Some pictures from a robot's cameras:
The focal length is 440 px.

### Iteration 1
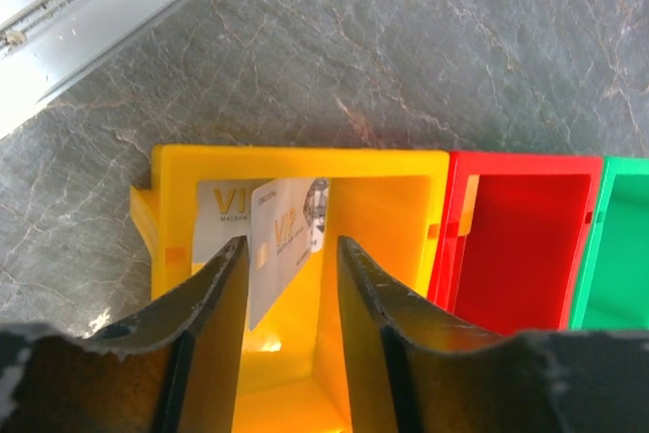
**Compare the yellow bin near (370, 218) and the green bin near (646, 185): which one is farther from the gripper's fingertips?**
the green bin


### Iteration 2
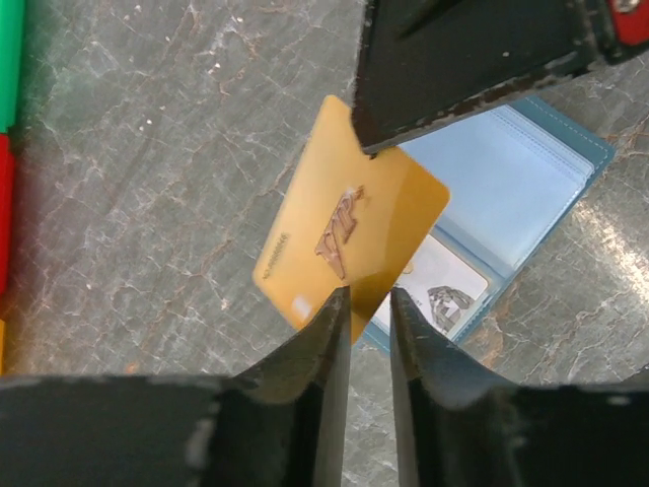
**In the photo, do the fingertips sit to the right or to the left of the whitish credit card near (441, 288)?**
left

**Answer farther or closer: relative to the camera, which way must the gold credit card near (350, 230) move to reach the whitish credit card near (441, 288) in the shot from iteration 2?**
farther

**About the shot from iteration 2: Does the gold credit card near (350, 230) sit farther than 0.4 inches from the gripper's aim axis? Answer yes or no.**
yes

